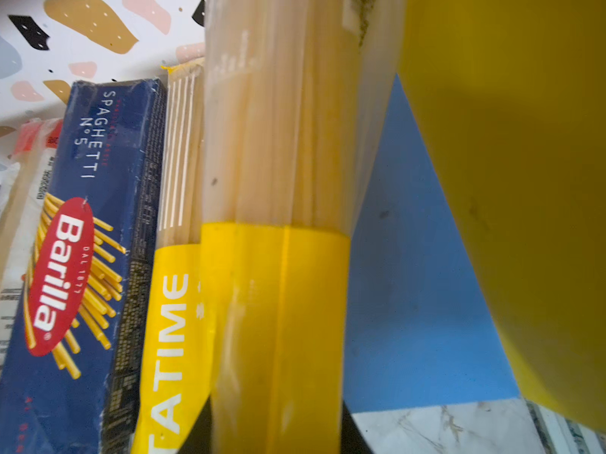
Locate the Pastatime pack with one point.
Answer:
[172, 314]

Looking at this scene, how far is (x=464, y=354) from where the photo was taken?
5.22 inches

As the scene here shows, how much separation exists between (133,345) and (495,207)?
0.618ft

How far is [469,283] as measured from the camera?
0.14 meters

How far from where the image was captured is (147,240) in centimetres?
15.2

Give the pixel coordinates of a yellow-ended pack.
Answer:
(278, 299)

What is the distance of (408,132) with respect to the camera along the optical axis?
16.6 centimetres

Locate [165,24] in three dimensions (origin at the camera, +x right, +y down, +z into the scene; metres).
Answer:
(-0.121, -0.168, 0.210)

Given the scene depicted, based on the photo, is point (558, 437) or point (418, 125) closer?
point (418, 125)

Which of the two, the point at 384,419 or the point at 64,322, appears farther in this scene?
the point at 384,419

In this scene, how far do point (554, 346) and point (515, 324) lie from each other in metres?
0.02

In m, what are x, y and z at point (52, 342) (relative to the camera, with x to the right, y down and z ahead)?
(-0.130, 0.057, 0.118)

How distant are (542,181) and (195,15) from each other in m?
0.26

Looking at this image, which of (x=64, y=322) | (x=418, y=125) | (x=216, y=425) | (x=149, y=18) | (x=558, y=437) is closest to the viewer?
(x=216, y=425)

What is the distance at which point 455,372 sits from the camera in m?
0.13

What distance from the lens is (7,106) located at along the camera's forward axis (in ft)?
0.78

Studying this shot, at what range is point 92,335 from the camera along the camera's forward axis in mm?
124

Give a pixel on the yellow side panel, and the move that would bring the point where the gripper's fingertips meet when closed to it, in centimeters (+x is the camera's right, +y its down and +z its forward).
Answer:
[545, 197], offset (8.6, -5.8, -0.6)

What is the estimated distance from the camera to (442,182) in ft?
0.50

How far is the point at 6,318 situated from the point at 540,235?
26.9 centimetres
